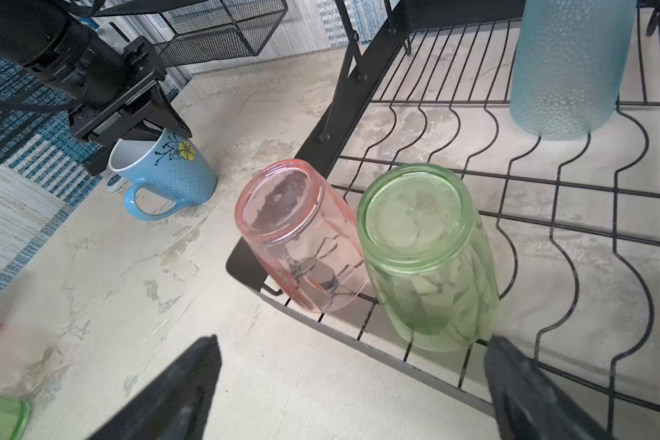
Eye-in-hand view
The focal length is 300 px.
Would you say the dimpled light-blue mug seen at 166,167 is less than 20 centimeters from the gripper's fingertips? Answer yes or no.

No

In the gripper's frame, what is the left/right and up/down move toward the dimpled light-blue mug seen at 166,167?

Left by 22.1 centimeters; down by 5.3 centimeters

